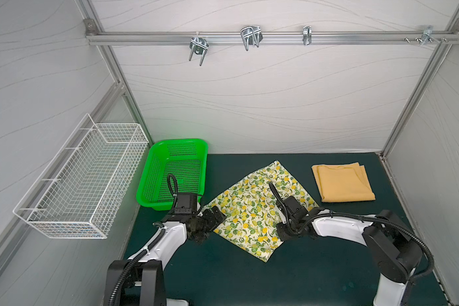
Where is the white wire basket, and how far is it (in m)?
(77, 194), 0.690 m
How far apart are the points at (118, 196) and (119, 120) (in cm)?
45.3
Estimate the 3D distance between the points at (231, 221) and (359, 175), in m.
0.630
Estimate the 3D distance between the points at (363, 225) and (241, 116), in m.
0.749
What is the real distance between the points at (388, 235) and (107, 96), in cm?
100.9
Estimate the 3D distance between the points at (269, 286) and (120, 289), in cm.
53.4
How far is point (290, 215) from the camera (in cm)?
75.5
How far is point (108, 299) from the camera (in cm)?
42.4
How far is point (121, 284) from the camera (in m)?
0.427
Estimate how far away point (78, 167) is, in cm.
70.4
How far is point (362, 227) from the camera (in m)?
0.542
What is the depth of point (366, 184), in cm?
111.3
